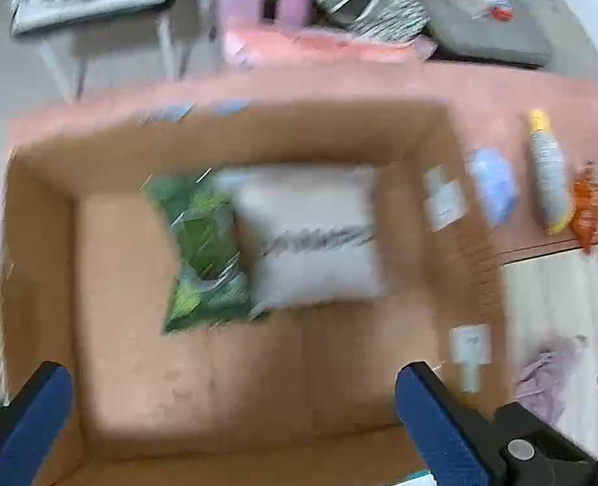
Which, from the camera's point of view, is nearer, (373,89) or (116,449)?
(116,449)

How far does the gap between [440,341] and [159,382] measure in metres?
0.246

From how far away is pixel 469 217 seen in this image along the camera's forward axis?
0.940ft

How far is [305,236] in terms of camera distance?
0.287 meters

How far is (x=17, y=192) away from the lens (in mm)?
234

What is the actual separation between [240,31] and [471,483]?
37.48 inches

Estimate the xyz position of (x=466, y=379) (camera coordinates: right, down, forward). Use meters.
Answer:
(0.141, 0.109, 0.295)

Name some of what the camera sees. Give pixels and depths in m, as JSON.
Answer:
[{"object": "lilac cloth", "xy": [547, 378], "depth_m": 0.331}, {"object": "green snack packet", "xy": [206, 255], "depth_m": 0.292}, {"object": "open cardboard box", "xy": [34, 274], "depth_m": 0.249}]

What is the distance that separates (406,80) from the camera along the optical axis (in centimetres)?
41.4

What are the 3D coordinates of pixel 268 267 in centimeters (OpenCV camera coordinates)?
(-2.1, 1.7, 28.5)

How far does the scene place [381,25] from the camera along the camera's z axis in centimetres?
87.6

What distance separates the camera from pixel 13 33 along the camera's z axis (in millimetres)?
705

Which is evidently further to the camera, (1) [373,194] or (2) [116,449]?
(1) [373,194]

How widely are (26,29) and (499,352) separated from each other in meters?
1.104

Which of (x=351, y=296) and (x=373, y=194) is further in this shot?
(x=373, y=194)

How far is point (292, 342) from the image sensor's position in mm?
324

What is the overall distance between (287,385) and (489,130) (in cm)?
35.4

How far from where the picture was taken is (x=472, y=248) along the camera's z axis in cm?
28.7
